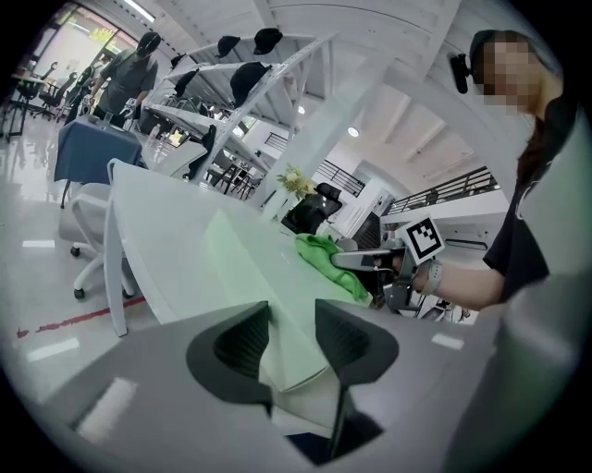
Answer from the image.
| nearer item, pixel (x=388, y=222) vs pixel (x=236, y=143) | Pixel (x=236, y=143). |
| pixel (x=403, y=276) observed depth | 18.1 centimeters. |
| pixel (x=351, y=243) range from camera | 258.0 centimeters. |
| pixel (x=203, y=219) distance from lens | 26.2 centimeters. |
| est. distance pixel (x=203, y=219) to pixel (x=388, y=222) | 626.0 centimeters. |
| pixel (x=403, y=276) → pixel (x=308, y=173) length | 94.7 centimeters. |
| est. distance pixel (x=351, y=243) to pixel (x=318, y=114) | 225.6 centimeters. |
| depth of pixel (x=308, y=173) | 97.3 centimeters. |
